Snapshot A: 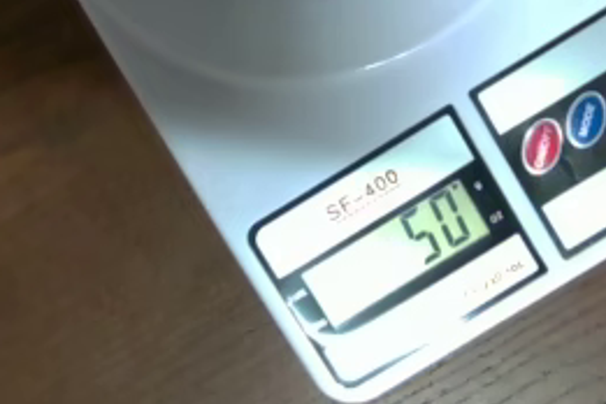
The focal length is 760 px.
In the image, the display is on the right.
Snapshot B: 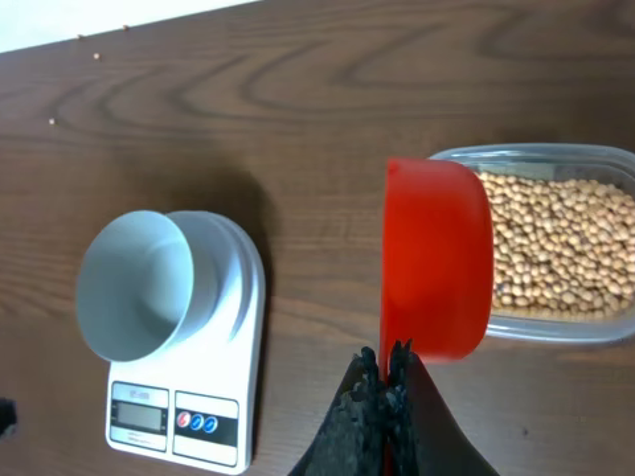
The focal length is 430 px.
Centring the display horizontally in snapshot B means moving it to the right.
